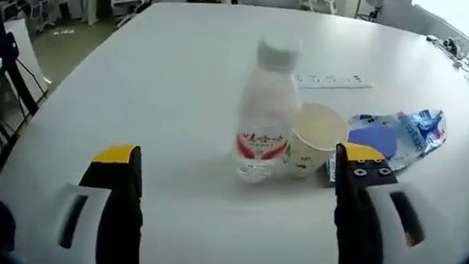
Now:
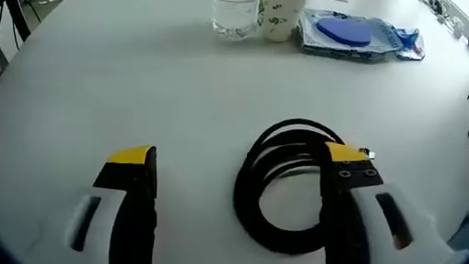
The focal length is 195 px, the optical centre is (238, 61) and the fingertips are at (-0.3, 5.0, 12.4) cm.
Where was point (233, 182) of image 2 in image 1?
out of view
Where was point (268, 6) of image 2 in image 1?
[296, 155]
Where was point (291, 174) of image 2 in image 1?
out of view
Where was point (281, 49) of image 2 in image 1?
[306, 185]
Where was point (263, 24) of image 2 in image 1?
[288, 163]
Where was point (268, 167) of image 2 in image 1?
out of view
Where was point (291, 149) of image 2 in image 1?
out of view
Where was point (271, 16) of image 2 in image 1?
[298, 162]
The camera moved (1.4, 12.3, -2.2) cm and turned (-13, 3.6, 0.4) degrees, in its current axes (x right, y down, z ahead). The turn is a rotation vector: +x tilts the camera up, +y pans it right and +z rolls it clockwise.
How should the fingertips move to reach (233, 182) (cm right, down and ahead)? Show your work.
Same point in image 1: out of view, so can't triangulate
Depth ≈ 13.1 cm
Right of the camera ≈ -0.4 cm
Down from the camera ≈ 9.3 cm
From the fingertips = (right, down, depth) - fingertips = (-0.4, 9.3, 13.1) - (-0.3, 5.0, 12.4) = (-0.1, 4.3, 0.7) cm
Between the fingers? no
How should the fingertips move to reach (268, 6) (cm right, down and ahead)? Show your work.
Same point in image 1: (296, 155)
Lens distortion: too large to triangulate
Depth ≈ 23.0 cm
Right of the camera ≈ 3.6 cm
Down from the camera ≈ -6.7 cm
From the fingertips = (right, down, depth) - fingertips = (3.6, -6.7, 23.0) - (-0.3, 5.0, 12.4) = (3.9, -11.7, 10.6) cm
Between the fingers? no
